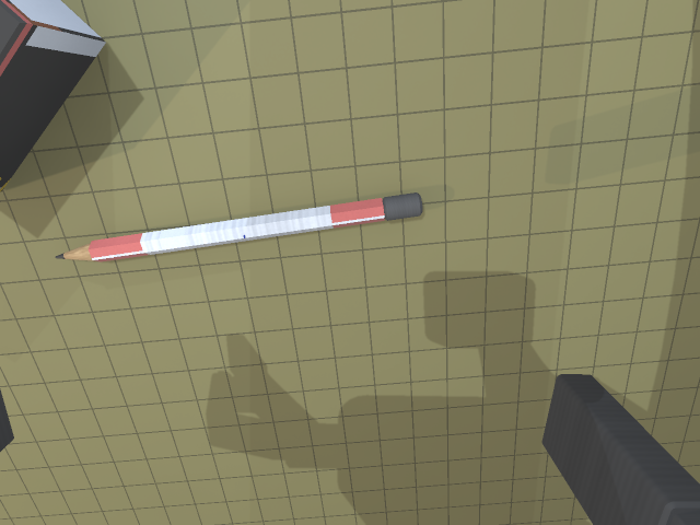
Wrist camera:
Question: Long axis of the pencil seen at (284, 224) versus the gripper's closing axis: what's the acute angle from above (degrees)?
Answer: 10

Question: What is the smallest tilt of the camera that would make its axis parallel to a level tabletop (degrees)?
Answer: 68

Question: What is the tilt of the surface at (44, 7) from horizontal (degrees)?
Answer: 90

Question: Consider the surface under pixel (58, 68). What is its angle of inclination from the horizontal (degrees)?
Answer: 90

